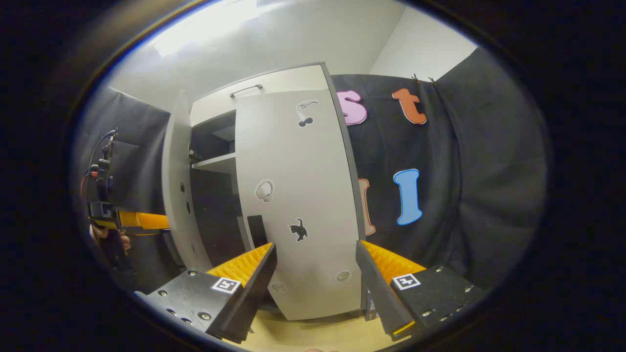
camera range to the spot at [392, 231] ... 27.6in
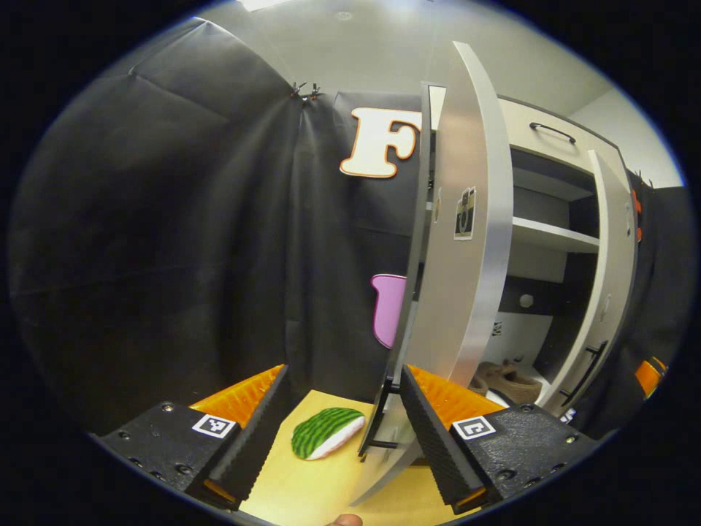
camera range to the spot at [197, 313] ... 15.5in
